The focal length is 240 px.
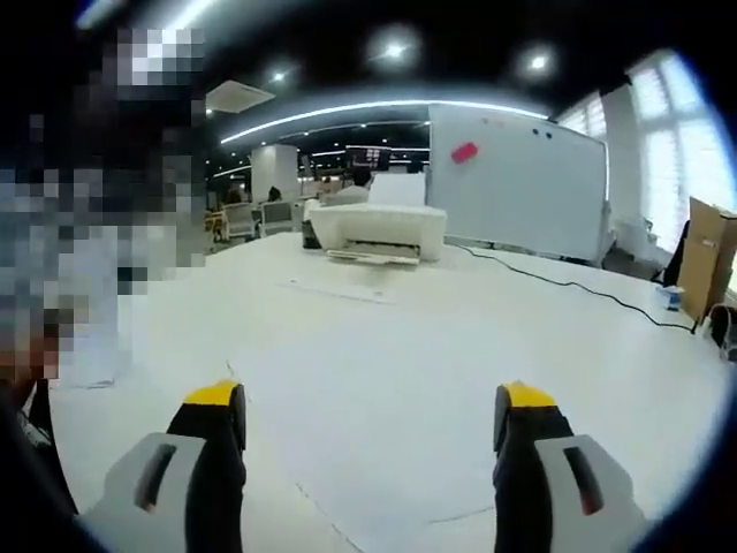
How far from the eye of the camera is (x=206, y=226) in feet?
12.159

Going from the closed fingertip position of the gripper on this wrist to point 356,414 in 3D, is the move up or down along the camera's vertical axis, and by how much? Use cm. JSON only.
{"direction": "down", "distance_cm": 7.5}

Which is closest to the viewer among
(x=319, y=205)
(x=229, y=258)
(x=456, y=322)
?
(x=456, y=322)

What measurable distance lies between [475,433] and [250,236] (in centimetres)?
380.7

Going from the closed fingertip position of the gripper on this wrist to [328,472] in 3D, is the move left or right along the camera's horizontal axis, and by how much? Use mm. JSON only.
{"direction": "left", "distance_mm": 43}

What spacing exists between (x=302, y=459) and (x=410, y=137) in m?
5.790

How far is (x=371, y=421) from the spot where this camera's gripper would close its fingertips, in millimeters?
108

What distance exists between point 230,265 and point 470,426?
2.446ft

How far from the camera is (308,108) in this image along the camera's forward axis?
339.8cm

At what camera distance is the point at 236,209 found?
125.66 inches

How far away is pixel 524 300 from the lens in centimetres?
44.8

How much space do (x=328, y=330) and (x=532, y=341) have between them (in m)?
0.320

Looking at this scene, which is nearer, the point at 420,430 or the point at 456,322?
the point at 420,430

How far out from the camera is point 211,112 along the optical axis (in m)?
2.726

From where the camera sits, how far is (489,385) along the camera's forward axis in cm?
23.5

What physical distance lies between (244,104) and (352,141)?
2.928 meters

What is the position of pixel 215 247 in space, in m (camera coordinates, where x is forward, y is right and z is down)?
(3.795, -2.814, -0.602)

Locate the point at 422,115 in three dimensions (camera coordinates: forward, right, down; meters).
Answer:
(4.175, 1.112, -3.455)

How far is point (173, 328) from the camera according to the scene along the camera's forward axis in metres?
0.323

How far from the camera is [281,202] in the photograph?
9.616ft

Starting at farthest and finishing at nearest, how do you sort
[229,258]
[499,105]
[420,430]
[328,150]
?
[328,150] → [499,105] → [229,258] → [420,430]

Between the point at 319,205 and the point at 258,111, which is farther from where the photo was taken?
the point at 258,111

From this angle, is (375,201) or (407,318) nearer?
(407,318)

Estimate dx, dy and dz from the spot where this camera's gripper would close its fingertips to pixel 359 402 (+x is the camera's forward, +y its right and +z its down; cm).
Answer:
(9.8, -2.1, 7.0)

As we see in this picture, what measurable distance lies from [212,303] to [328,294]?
0.250m

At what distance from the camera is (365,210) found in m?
0.689

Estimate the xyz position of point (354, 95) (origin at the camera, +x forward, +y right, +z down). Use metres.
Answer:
(3.079, -0.243, -2.983)
